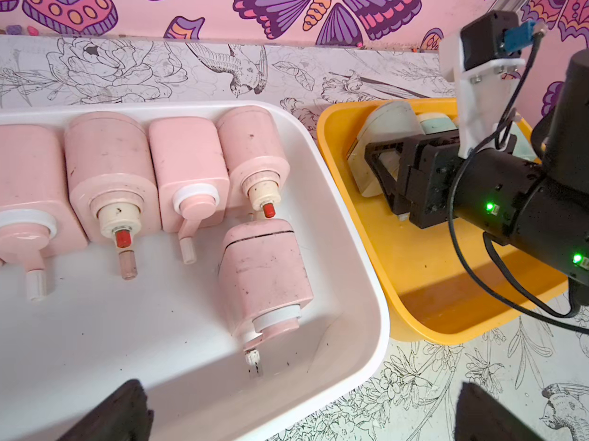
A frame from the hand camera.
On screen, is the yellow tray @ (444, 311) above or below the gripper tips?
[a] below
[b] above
b

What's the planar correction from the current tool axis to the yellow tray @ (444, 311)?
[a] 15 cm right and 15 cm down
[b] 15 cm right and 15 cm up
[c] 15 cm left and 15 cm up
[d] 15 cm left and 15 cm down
a

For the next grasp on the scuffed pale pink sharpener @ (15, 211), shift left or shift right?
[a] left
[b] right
a

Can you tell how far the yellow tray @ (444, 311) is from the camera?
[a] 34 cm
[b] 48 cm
a

